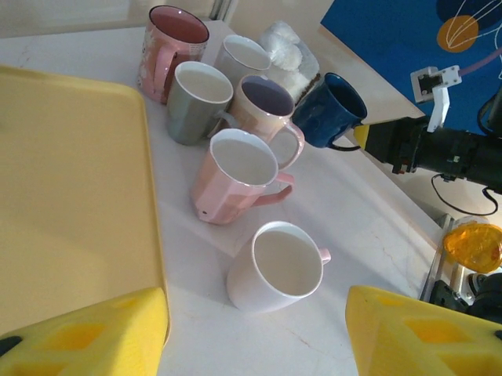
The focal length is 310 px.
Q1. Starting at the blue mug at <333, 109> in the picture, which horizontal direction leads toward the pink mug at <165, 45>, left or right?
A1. left

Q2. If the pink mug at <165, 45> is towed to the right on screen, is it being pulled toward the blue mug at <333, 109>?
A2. yes

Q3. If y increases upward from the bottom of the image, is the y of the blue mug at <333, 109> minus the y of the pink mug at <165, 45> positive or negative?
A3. negative

